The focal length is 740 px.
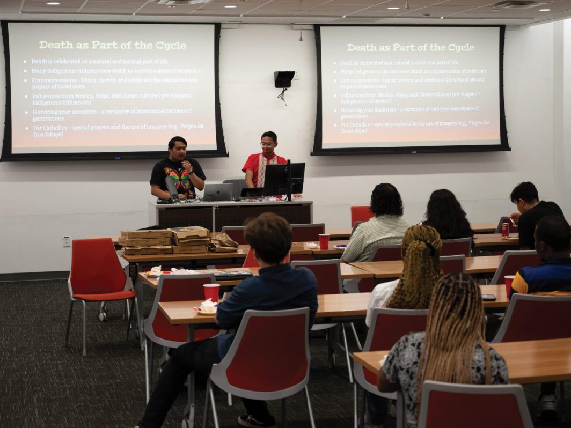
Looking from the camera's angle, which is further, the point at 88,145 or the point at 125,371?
the point at 88,145

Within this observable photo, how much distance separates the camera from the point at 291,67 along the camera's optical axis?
10.2 m

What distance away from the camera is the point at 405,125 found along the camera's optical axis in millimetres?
10578

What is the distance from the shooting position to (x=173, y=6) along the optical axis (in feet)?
28.4

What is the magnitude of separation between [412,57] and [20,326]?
6.51 m

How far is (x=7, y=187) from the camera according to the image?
372 inches

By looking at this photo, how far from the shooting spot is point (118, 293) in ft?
19.8

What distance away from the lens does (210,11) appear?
9074 millimetres

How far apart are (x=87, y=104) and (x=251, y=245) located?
6.79 metres

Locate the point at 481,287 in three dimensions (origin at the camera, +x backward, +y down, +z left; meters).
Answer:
(-4.30, 0.43, -1.15)

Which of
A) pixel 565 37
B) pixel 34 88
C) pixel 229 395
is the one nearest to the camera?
pixel 229 395

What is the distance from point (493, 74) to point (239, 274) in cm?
749

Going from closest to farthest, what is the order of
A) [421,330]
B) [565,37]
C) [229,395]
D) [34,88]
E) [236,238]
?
[421,330]
[229,395]
[236,238]
[34,88]
[565,37]

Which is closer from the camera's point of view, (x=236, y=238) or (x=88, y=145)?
(x=236, y=238)

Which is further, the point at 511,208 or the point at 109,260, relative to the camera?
the point at 511,208

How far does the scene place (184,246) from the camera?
595 cm

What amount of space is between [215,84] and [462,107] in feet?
12.0

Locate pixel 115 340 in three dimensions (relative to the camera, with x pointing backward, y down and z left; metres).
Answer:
(-6.24, 1.07, 1.43)

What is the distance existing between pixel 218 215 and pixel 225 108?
101 inches

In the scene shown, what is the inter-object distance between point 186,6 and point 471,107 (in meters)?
4.54

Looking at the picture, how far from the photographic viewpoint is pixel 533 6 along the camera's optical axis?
30.1 feet

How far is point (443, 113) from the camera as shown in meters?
10.7

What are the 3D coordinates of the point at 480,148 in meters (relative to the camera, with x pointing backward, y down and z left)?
(-10.85, -0.97, -2.89)
